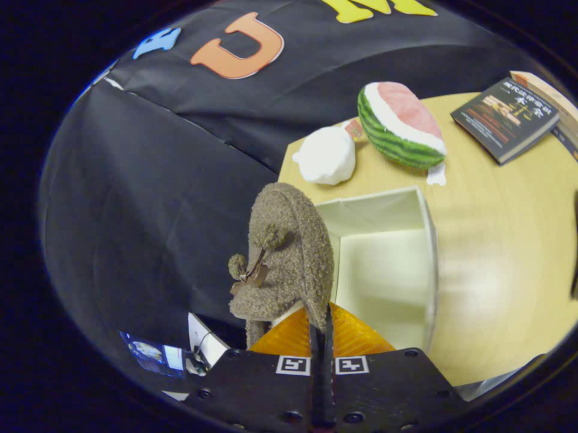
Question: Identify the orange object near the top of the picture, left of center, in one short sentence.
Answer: It is an orange letter U on the black cloth.

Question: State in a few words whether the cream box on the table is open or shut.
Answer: Open at the top

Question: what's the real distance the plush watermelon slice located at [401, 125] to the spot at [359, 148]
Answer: About 21.1cm, straight-line.

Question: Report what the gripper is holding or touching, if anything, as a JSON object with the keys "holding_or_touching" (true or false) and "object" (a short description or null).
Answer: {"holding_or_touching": true, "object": "fuzzy grayish-brown fabric item with small pom-poms"}

